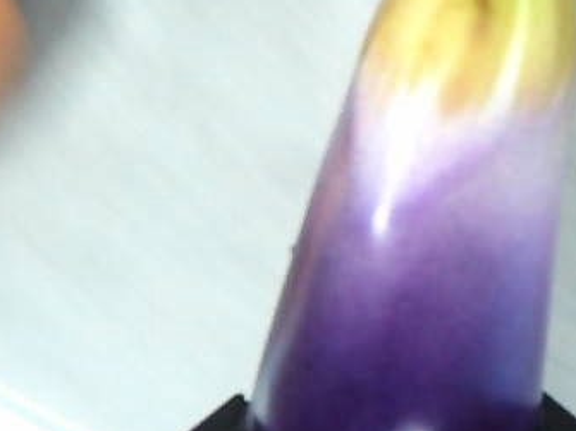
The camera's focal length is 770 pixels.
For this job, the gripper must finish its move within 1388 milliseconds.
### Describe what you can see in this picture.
A glossy purple object with a yellow-green end, resembling an eggplant, fills the right side of a blurry close-up over a pale surface, with dark gripper tips at the bottom and an orange blur at the upper left.

### For this image, determine the depth of the eggplant at <420, 339>.
around 3.3 in

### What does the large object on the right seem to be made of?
Its smooth, glossy surface looks like plastic, though it could be the skin of a real vegetable.

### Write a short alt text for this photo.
Blurry close-up of a shiny purple eggplant-like object against a pale background.

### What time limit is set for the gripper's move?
The limit is 1388 milliseconds.

### what depth is point <265, 229> at
around 7.9 in

### Let me check the distance from the eggplant at <420, 339> to point <265, 229>.
around 4.8 in

### What is the depth value of point <300, 296>?
around 3.6 in

